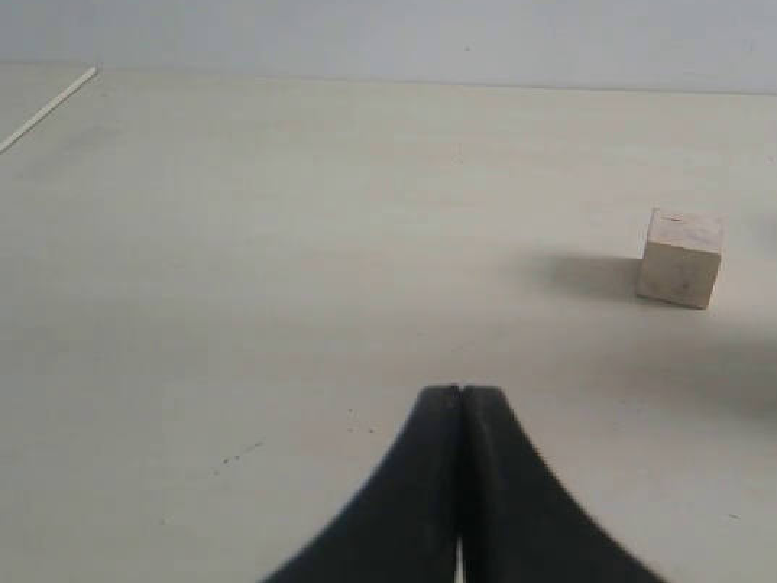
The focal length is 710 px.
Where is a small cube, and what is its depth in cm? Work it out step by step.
Location: (680, 266)
Endpoints: (672, 303), (691, 214)
Apparent span = sqrt((691 - 672)^2 + (303 - 214)^2) = 91 px
Actual span: about 5.3 cm
Distance = focal length * actual span / apparent span = 710 * 5.3 / 91 = 41.4 cm
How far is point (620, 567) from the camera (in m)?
0.069
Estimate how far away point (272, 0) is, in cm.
63.7
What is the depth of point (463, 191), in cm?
51.0
